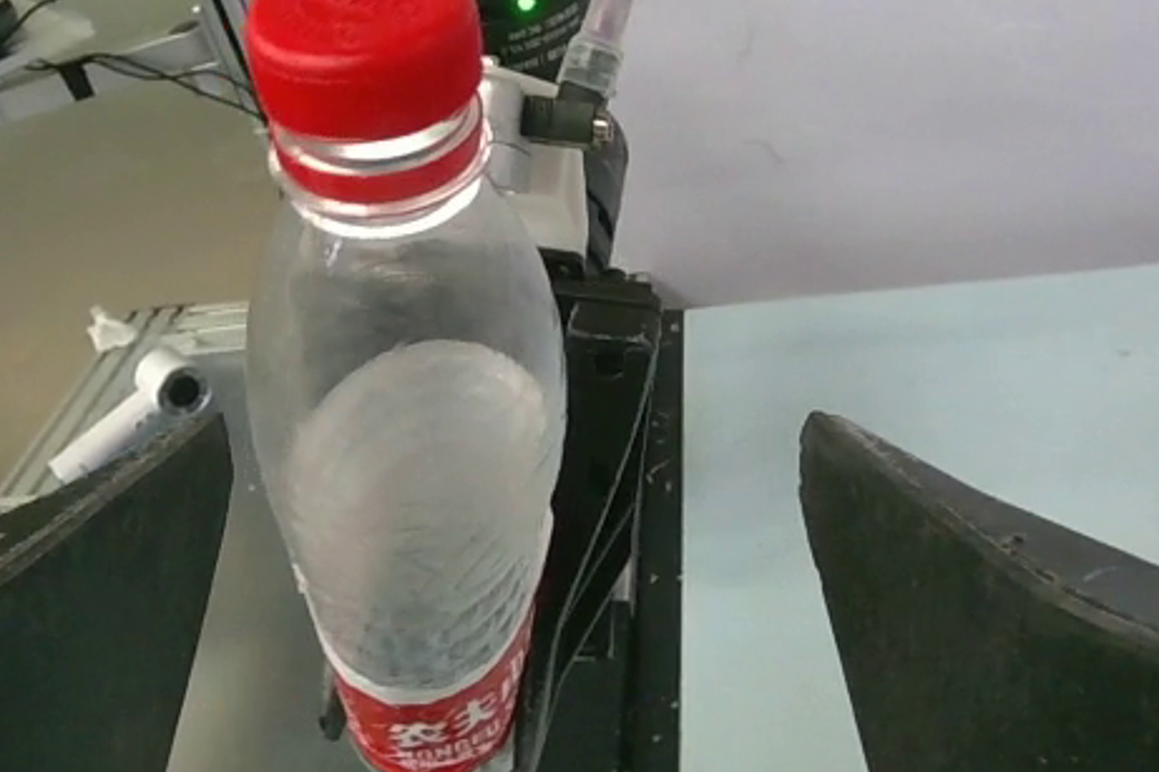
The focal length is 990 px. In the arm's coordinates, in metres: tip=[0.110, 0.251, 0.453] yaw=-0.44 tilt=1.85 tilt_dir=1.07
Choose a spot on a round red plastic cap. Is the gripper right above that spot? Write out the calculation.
Round red plastic cap: pixel (363, 36)
Where the gripper would land: below the image
Error right in the image ~ -0.008 m
Error up in the image ~ 0.015 m
Image right, in the arm's axes = (cos(yaw), sin(yaw)) = (cos(-0.44), sin(-0.44)) = (0.905, -0.426)
Image up, in the arm's axes = (-sin(yaw), cos(yaw)) = (0.426, 0.905)
Move = error right * image right + error up * image up = -0.008 * (0.905, -0.426) + 0.015 * (0.426, 0.905) = (-0.001, 0.017) m
Goal = tip + move = (0.110, 0.251) + (-0.001, 0.017) = (0.109, 0.268) m
Length of the move = sqrt((-0.001)**2 + 0.017**2) = 0.017 m
Lined up (within 0.02 m)? 0.017 < 0.02, so yes
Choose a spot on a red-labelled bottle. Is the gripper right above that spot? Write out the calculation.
Red-labelled bottle: pixel (406, 363)
Where the gripper would land: below the image
Error right in the image ~ -0.017 m
Error up in the image ~ 0.015 m
Image right, in the arm's axes = (cos(yaw), sin(yaw)) = (cos(-0.44), sin(-0.44)) = (0.905, -0.426)
Image up, in the arm's axes = (-sin(yaw), cos(yaw)) = (0.426, 0.905)
Move = error right * image right + error up * image up = -0.017 * (0.905, -0.426) + 0.015 * (0.426, 0.905) = (-0.009, 0.021) m
Goal = tip + move = (0.110, 0.251) + (-0.009, 0.021) = (0.101, 0.272) m
Length of the move = sqrt((-0.009)**2 + 0.021**2) = 0.023 m
Lined up (within 0.02 m)? 0.023 >= 0.02, so no
